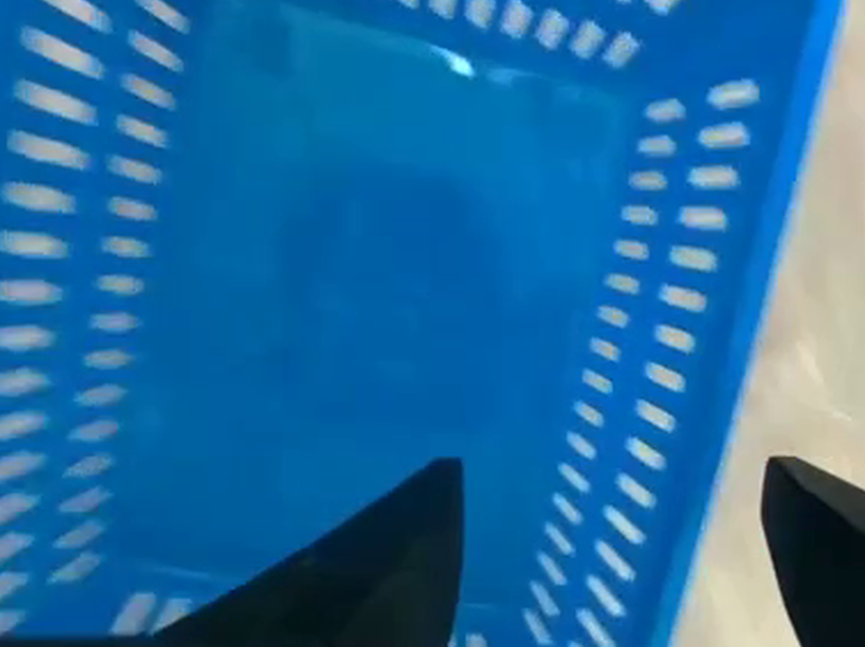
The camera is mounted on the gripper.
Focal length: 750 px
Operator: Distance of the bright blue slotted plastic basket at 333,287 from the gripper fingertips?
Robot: 74mm, roughly.
